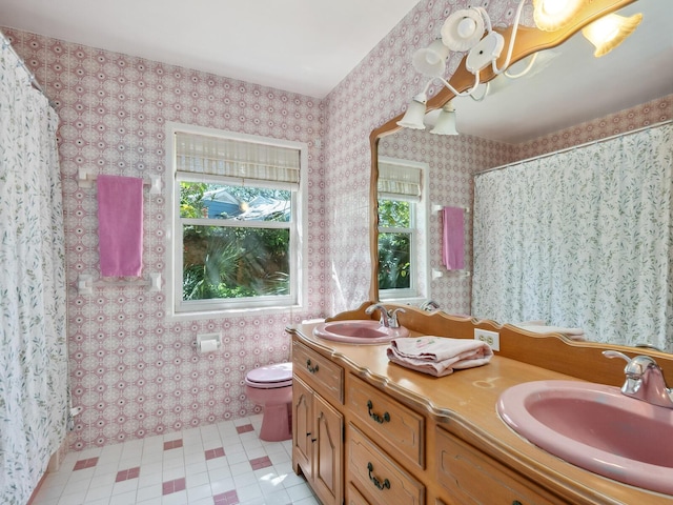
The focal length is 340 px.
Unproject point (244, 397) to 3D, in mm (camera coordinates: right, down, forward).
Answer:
(-713, 1120, 2656)

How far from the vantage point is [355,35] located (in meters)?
2.08

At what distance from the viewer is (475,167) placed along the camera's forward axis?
1.54 meters

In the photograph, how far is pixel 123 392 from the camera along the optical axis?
7.60 ft

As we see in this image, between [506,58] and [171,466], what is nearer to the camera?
[506,58]

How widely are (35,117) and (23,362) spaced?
1.24 meters

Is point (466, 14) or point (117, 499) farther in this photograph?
point (117, 499)

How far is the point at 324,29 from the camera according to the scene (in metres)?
2.04

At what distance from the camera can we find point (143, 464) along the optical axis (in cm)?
208

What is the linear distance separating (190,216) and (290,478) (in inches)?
73.8

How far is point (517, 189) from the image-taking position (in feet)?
4.51

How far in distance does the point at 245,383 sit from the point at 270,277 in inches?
33.4

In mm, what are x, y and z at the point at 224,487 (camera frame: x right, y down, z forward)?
(-610, 1280, 1867)

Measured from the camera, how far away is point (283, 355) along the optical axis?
109 inches

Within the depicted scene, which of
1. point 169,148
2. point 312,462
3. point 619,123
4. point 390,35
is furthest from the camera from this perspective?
point 169,148

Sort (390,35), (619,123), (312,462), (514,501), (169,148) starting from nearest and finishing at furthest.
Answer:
(514,501) → (619,123) → (312,462) → (390,35) → (169,148)

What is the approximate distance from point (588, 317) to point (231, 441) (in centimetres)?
222

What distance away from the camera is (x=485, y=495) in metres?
0.76

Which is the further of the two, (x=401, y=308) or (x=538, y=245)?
(x=401, y=308)

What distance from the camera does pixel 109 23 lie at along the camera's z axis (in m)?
1.99

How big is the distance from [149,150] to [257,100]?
88 cm

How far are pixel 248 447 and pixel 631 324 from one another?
218 cm

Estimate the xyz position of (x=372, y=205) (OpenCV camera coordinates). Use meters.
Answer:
(0.23, -0.29, 2.14)
